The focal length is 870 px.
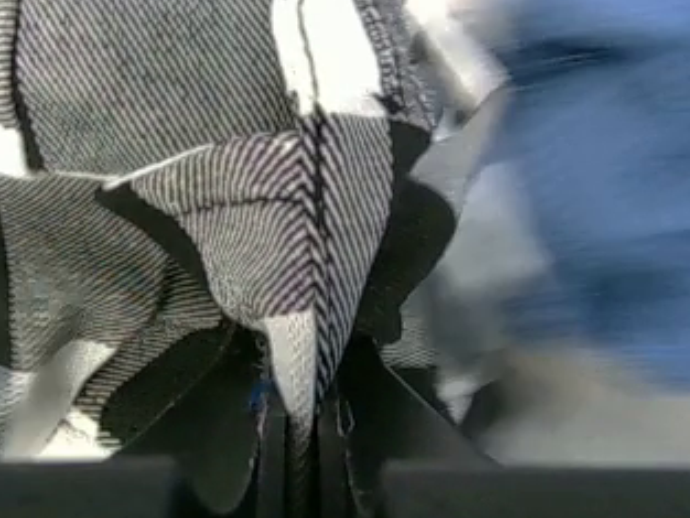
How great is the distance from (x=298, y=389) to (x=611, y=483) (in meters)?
0.067

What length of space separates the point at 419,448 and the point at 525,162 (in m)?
0.304

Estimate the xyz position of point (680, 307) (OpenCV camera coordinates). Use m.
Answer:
(0.152, 0.022, 0.400)

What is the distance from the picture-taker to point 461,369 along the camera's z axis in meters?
0.409

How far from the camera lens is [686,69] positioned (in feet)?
1.200

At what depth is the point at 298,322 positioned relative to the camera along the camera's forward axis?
0.353ft

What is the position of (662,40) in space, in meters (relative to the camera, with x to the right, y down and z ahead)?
(0.133, -0.091, 0.359)

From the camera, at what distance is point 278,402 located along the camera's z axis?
97mm

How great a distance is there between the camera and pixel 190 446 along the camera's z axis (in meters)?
0.083

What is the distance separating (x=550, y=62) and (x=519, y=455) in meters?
0.182

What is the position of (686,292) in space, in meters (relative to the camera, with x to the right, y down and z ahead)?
(0.154, 0.014, 0.396)

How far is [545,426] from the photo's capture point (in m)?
0.419

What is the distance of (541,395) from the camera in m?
0.422

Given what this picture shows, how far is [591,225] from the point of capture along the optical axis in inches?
14.70

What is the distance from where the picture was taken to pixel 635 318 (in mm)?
401
